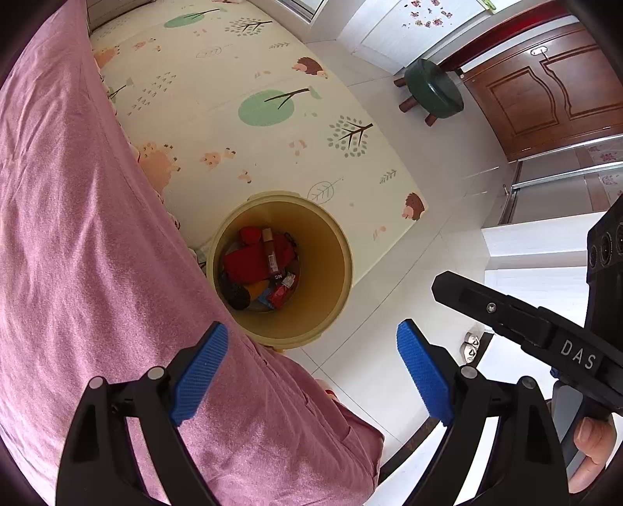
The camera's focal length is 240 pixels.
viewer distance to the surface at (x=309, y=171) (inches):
29.8
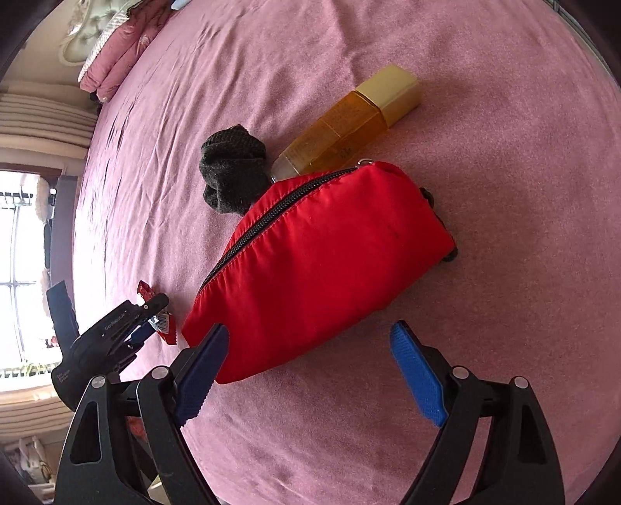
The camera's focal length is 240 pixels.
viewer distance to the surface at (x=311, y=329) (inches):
4.7
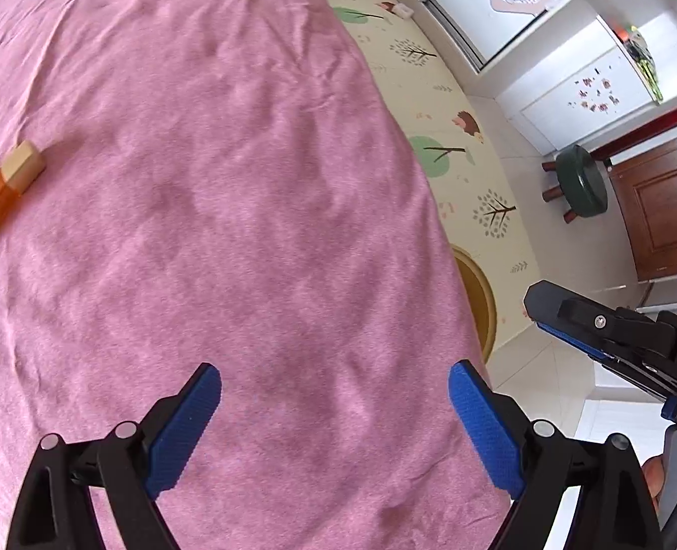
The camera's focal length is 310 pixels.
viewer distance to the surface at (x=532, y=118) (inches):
42.8
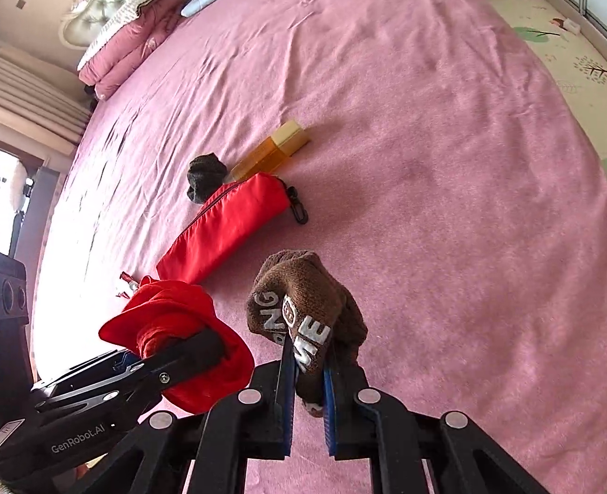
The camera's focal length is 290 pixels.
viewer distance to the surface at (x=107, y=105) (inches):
49.5
